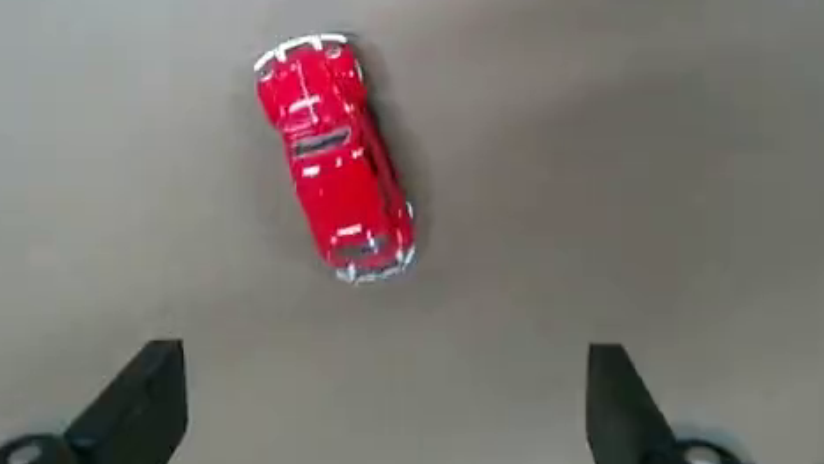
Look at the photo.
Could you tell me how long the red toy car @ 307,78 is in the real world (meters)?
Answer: I'd guess 0.117 meters.
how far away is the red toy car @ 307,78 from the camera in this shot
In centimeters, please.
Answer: About 29.2 centimeters.
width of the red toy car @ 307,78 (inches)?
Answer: Just about 1.6 inches.
